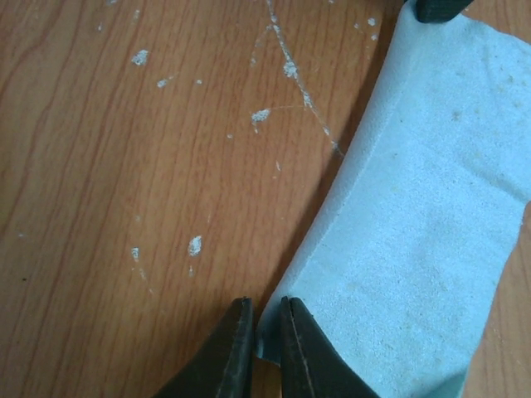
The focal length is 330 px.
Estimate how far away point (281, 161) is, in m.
0.108
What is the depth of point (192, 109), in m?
0.109
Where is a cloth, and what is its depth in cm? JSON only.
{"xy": [395, 269], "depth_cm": 10.4}
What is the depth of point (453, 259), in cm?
10.6
